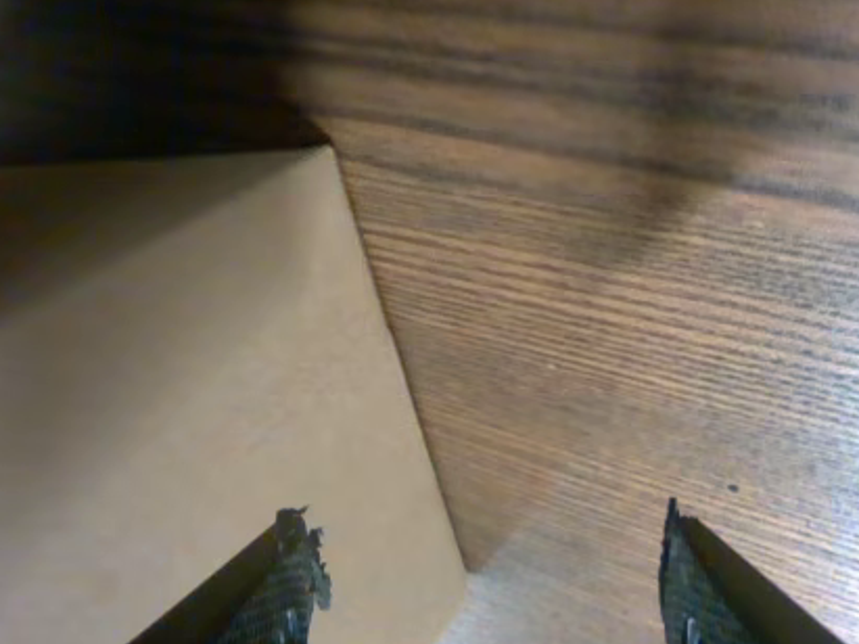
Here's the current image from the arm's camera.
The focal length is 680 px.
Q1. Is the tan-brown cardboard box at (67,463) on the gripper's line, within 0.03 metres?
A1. No.

